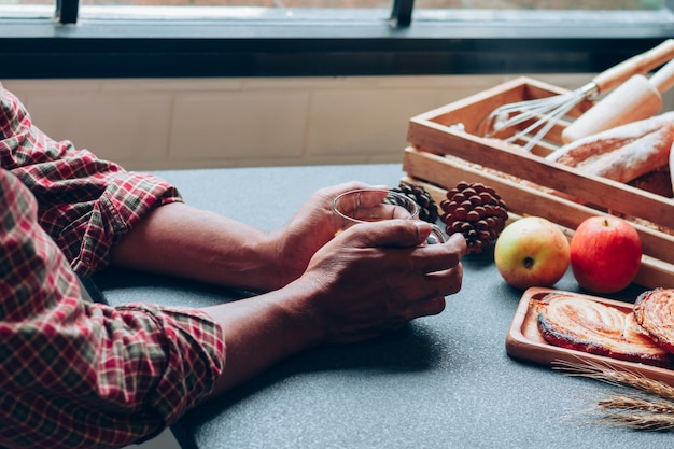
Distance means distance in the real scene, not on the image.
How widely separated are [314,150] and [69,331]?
4.19ft

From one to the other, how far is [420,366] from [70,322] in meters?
0.40

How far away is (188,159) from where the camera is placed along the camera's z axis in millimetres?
1925

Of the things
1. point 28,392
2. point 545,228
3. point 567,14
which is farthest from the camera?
point 567,14

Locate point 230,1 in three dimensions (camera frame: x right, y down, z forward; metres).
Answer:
(-0.22, -0.46, 1.94)

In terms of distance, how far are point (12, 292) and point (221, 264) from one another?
0.44 metres

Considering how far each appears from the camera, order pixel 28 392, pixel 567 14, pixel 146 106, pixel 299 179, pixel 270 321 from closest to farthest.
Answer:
1. pixel 28 392
2. pixel 270 321
3. pixel 299 179
4. pixel 146 106
5. pixel 567 14

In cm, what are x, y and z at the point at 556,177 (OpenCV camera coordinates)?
(31, -7, 133)

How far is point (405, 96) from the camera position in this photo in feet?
6.70

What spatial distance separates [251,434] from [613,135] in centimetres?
78

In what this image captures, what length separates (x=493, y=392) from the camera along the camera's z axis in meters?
0.99

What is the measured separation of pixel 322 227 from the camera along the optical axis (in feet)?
3.79

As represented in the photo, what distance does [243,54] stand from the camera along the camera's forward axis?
187 centimetres

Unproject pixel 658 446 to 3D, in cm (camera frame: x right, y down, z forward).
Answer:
(32, 22, 92)

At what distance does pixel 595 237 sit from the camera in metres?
1.23

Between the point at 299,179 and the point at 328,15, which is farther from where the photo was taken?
the point at 328,15

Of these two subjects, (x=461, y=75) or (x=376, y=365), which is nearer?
(x=376, y=365)

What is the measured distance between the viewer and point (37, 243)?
2.52ft

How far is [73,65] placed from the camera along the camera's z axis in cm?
174

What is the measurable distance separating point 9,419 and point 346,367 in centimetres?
36

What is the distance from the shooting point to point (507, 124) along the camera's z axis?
1.55 meters

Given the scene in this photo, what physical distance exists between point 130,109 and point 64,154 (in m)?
0.63

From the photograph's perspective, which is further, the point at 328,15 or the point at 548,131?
the point at 328,15
